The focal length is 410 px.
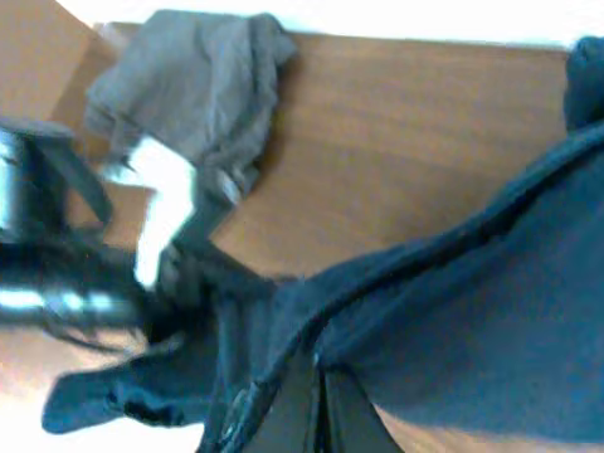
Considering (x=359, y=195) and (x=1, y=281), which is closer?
(x=1, y=281)

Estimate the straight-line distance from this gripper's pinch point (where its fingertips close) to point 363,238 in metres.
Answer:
0.343

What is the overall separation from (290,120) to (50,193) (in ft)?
1.102

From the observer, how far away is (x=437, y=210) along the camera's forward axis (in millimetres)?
404

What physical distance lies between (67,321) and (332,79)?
0.400 m

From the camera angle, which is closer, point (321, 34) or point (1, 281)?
point (1, 281)

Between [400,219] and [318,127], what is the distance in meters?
0.162

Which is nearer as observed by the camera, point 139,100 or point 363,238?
point 363,238

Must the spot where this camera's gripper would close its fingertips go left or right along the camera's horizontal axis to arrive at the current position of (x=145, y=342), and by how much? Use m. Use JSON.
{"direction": "left", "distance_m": 0.104}

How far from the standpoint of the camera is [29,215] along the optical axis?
0.228m

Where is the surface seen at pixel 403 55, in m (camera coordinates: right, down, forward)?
(0.120, -0.202, 0.477)

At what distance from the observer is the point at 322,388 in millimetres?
78

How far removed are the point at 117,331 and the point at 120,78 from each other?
18.69 inches

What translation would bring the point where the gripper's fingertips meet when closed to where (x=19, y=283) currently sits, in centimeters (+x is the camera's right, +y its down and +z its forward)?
(-16.3, -0.2, 14.1)

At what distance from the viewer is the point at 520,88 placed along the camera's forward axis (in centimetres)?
40.3

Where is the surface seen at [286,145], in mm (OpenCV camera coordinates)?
(-19, -102, 514)

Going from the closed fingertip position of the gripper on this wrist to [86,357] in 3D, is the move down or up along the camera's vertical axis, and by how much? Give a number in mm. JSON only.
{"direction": "down", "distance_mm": 141}

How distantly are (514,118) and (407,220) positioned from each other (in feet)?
0.483

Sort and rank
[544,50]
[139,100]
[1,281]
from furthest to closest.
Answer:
1. [139,100]
2. [544,50]
3. [1,281]

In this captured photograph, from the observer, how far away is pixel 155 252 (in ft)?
0.829

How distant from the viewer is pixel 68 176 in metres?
0.240

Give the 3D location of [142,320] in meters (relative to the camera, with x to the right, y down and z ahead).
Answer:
(-0.098, 0.058, 0.258)

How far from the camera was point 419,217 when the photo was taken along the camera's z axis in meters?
0.411

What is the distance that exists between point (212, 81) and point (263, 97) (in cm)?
7.7

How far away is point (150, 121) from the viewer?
580 mm

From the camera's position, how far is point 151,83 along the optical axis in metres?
0.591

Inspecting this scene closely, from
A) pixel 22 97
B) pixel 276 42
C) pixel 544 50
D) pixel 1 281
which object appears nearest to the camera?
pixel 1 281
